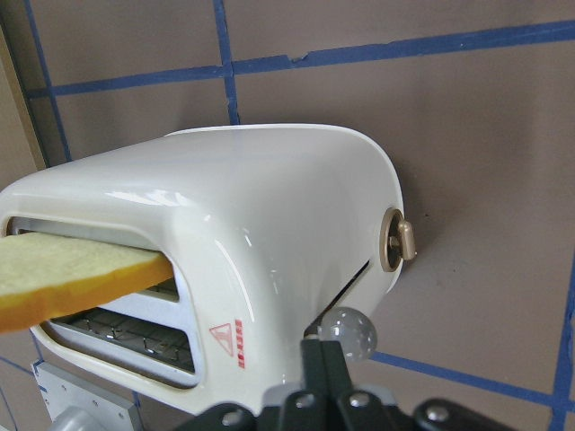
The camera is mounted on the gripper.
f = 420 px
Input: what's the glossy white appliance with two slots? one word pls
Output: Toaster
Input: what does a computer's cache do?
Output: It keeps frequently used data close at hand so it can be fetched faster.
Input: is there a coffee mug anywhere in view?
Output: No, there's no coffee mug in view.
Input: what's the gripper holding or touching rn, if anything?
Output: It's at the clear round knob on the side lever, and looks to be touching it.
Input: So which is further, the knob located at x=349, y=334 or the spot at x=471, y=407?
Output: the spot at x=471, y=407
Input: Distance of the spot at x=420, y=176 from the lens? Answer in cm.
Output: 27.9 centimeters
Input: Please tell me whether the spot at x=377, y=252 or the spot at x=225, y=324 is farther from the camera.
Output: the spot at x=377, y=252
